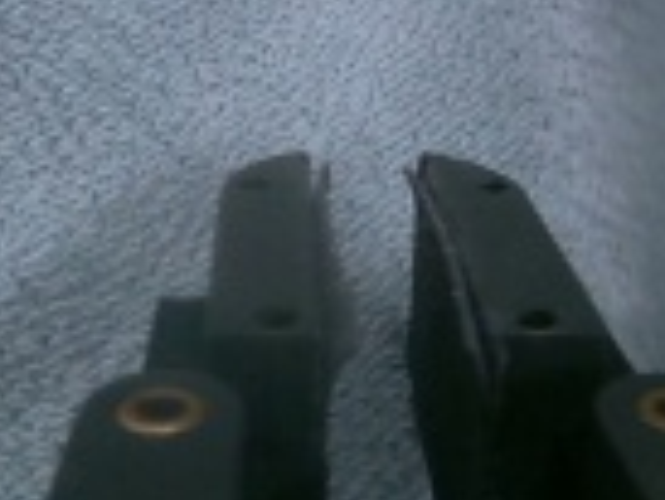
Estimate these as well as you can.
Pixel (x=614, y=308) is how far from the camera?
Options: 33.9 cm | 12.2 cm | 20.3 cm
12.2 cm
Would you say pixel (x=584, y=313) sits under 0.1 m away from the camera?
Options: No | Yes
Yes
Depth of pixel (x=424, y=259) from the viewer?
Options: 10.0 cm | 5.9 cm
10.0 cm
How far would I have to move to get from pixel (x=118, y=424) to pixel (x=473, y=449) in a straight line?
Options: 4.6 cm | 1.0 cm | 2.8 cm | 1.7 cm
2.8 cm
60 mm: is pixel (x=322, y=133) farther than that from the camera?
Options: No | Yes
Yes
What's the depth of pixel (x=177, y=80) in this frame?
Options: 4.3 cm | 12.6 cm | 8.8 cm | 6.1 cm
12.6 cm
